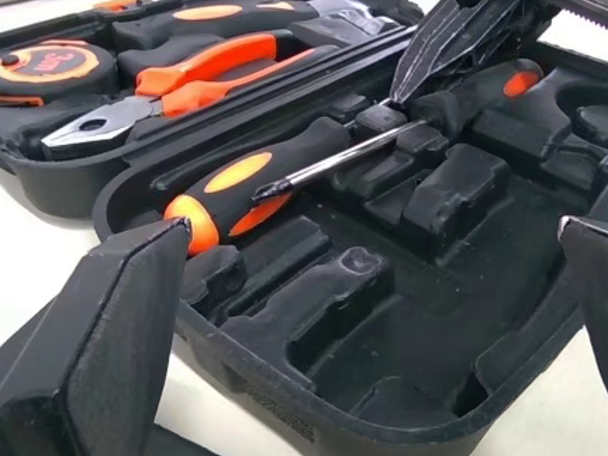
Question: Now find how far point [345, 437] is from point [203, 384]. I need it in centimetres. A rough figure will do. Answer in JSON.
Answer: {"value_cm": 6}

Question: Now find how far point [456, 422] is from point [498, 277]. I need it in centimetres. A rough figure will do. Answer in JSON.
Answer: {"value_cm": 7}

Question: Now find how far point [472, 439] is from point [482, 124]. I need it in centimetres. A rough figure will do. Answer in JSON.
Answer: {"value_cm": 15}

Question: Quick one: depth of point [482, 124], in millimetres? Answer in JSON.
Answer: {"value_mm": 235}

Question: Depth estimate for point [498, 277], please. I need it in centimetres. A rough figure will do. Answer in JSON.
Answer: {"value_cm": 18}

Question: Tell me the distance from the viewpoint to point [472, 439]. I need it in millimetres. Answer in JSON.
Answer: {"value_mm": 122}

